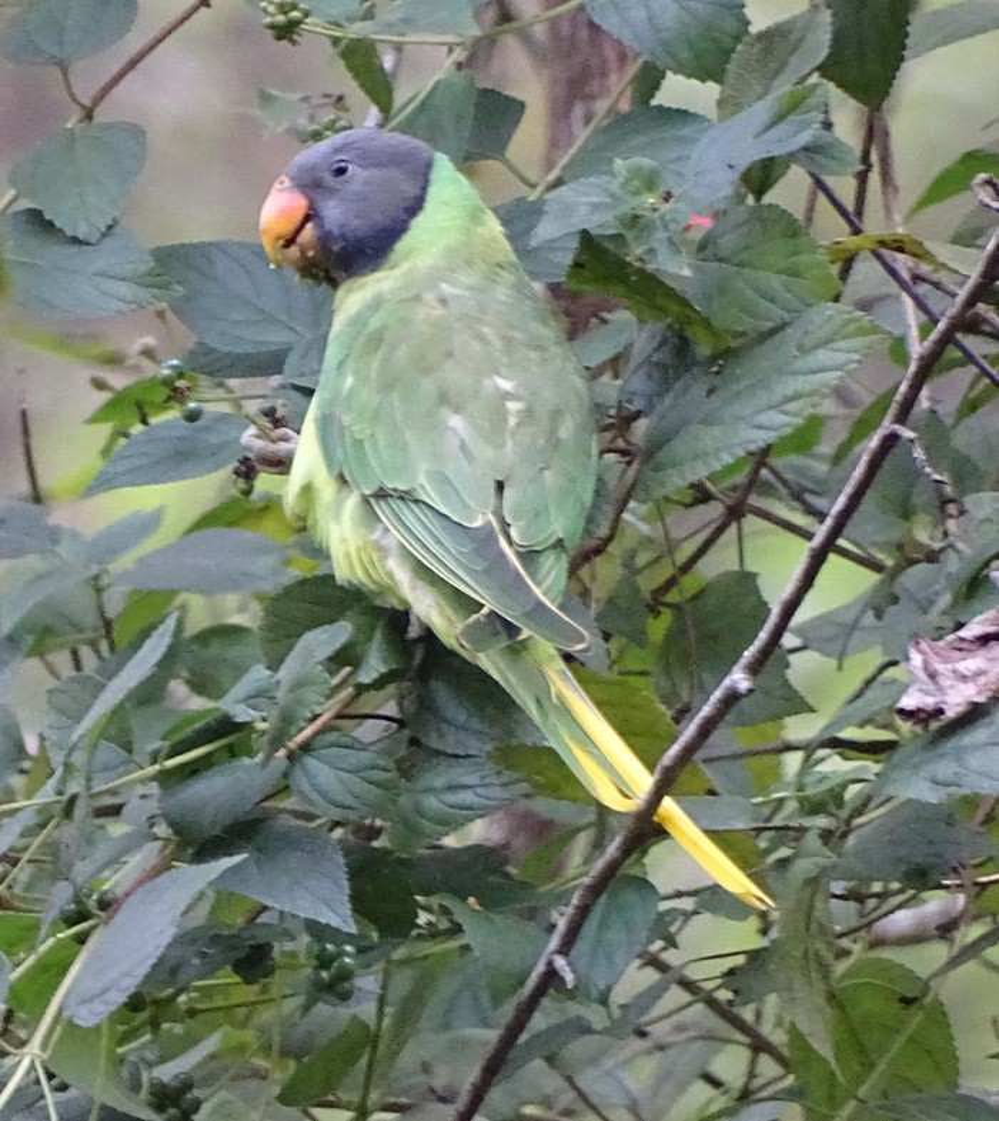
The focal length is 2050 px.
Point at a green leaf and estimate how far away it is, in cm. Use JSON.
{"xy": [752, 396], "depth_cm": 66.7}
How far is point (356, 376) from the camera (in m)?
0.776
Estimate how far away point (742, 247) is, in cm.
69.4
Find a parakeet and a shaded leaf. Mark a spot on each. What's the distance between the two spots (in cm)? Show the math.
Parakeet: pixel (454, 437), depth ~ 74.4 cm
Shaded leaf: pixel (136, 940), depth ~ 60.9 cm
Offset in the image plane ~ 18.2 cm
Depth offset = 74.4 - 60.9 = 13.5 cm
Distance = sqrt(offset in the image plane**2 + depth offset**2) = sqrt(18.2**2 + 13.5**2) = 22.7 cm
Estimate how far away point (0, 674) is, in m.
0.784
